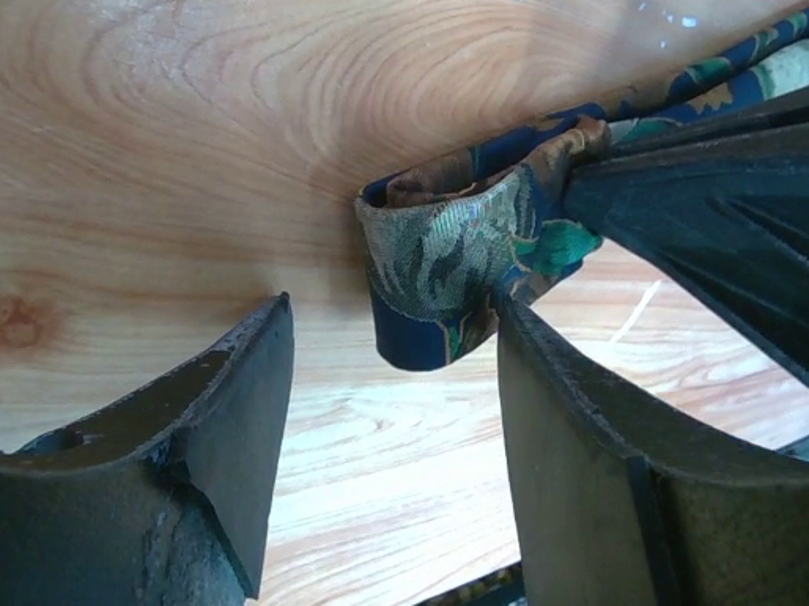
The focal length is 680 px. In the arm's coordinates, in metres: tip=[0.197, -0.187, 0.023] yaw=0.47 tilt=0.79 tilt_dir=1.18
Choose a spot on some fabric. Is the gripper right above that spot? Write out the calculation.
Fabric: at (474, 236)
Spot straight below the gripper: (394, 314)
Offset right in the picture ≈ 0.014 m
Offset up in the picture ≈ 0.017 m
Picture right, in the arm's axes = (cos(yaw), sin(yaw)) = (cos(0.47), sin(0.47)) = (0.892, 0.453)
Picture up, in the arm's axes = (-sin(yaw), cos(yaw)) = (-0.453, 0.892)
Move = offset right × picture right + offset up × picture up = 0.014 × (0.892, 0.453) + 0.017 × (-0.453, 0.892) = (0.005, 0.022) m
Goal = tip + move = (0.197, -0.187) + (0.005, 0.022) = (0.202, -0.165) m
Distance to move = √(0.005² + 0.022²) = 0.023 m
Lined up (within 0.02 m)? 0.023 ≥ 0.02, so no
